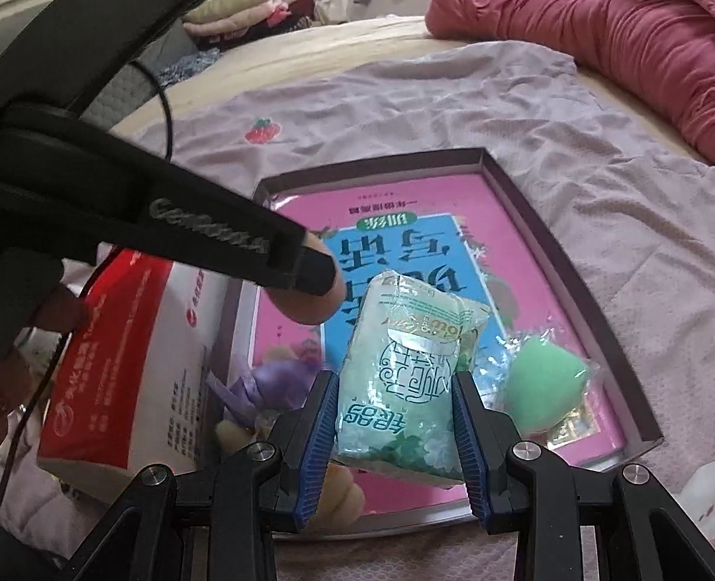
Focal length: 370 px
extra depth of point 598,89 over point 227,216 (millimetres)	448
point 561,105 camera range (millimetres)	440
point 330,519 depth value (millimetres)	139
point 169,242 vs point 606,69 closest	point 169,242
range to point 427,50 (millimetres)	790
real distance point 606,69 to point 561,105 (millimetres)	309
